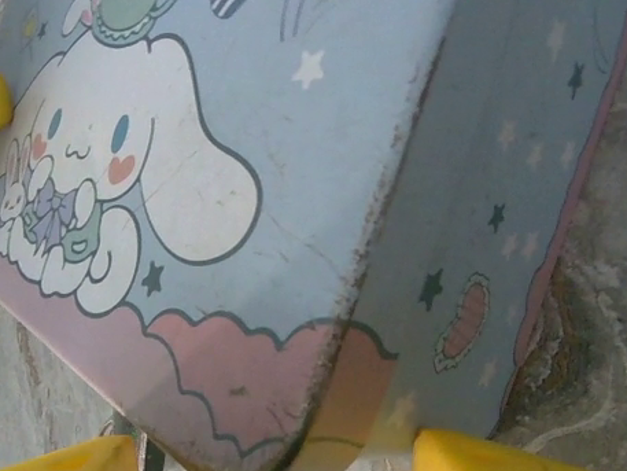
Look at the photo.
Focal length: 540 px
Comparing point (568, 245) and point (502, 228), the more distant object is point (568, 245).
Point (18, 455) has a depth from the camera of 24 centimetres.
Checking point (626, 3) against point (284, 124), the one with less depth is point (284, 124).
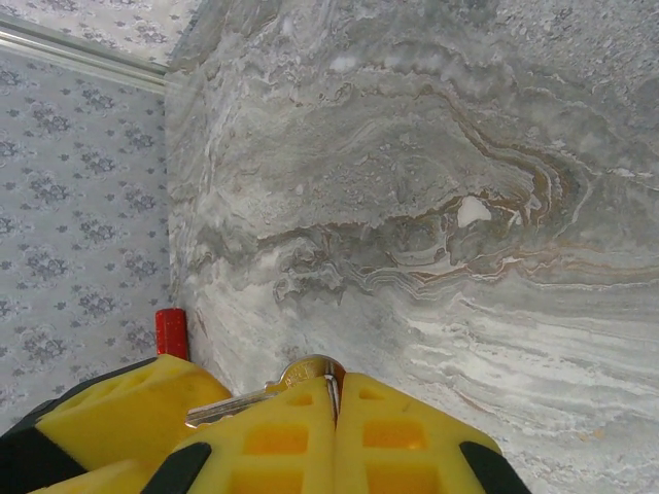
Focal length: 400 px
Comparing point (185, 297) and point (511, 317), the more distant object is point (185, 297).
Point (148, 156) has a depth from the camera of 71 centimetres.
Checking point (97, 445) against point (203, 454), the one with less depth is point (203, 454).
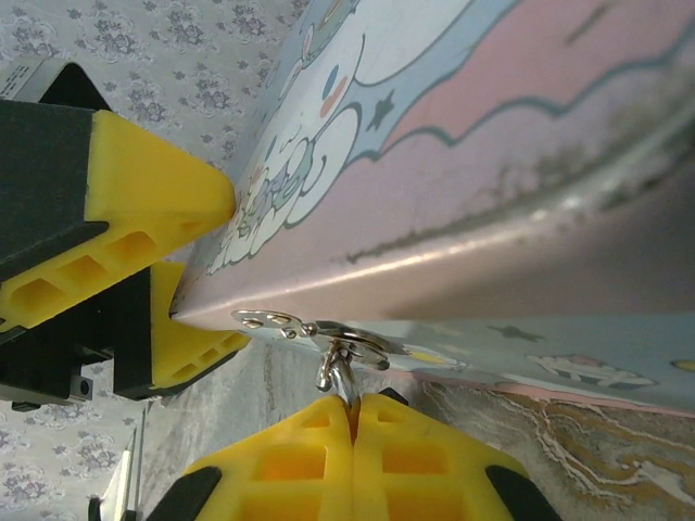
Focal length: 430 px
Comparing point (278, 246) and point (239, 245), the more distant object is point (239, 245).
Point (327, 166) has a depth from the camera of 8 centimetres.
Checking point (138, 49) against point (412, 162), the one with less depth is point (412, 162).
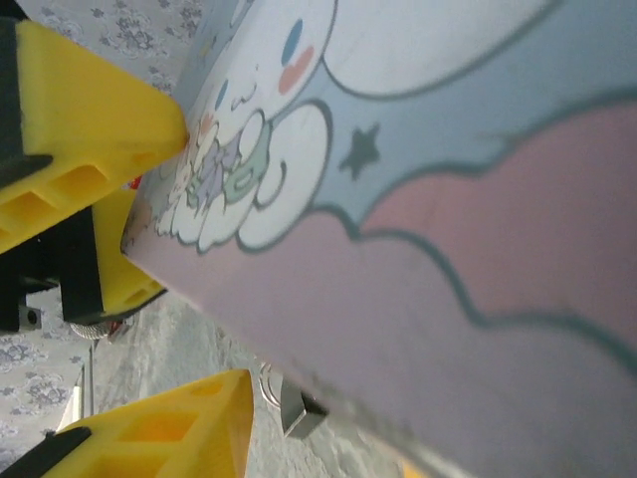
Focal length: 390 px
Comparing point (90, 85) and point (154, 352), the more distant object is point (154, 352).
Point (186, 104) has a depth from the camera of 13 centimetres.
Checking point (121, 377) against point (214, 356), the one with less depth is point (214, 356).
